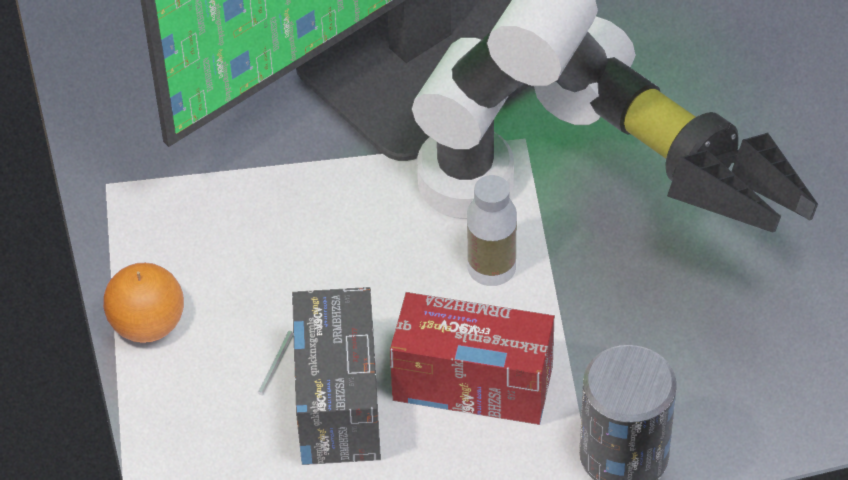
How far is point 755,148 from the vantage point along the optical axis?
2115 mm

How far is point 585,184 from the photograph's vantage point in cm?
222.1

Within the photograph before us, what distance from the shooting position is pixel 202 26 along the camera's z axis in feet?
6.700

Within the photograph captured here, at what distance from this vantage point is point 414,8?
7.389 ft

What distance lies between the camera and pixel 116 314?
2.082m

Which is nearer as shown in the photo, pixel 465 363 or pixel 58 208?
pixel 465 363

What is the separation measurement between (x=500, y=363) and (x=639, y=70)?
0.418 m

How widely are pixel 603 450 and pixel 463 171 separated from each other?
12.55 inches

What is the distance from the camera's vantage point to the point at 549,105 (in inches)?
85.80

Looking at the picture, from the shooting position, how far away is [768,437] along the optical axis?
2.050 m

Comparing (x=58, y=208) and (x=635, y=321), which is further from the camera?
(x=58, y=208)

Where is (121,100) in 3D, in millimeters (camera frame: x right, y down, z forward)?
(-281, -130, 2294)

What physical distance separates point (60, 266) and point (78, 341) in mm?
121

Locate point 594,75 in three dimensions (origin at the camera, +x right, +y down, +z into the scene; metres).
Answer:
(0.147, -0.141, 2.121)

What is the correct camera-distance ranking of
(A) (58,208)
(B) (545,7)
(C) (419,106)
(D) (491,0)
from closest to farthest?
(B) (545,7) → (C) (419,106) → (D) (491,0) → (A) (58,208)

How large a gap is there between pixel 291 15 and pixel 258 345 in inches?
11.20

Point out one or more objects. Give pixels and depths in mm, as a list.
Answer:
- bottle [491, 232]: 2091 mm

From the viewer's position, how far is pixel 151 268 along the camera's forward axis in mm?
2094
